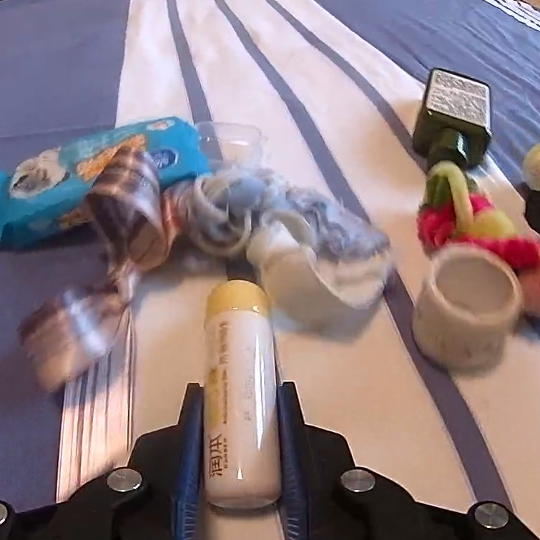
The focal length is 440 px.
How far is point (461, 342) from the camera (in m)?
0.117
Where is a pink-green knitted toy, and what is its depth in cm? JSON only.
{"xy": [478, 227], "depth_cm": 13.5}
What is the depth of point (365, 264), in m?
0.142
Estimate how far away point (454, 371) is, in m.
0.124
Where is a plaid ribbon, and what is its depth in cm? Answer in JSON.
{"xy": [113, 256], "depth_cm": 14.1}
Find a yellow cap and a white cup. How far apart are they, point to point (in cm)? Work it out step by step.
Yellow cap: pixel (238, 298), depth ≈ 12.8 cm
White cup: pixel (467, 306), depth ≈ 12.5 cm
Difference across the image ≈ 7.1 cm
Depth difference = 12.8 - 12.5 = 0.3 cm
Distance = √(difference across the image² + depth difference²) = √(7.1² + 0.3²) = 7.1 cm
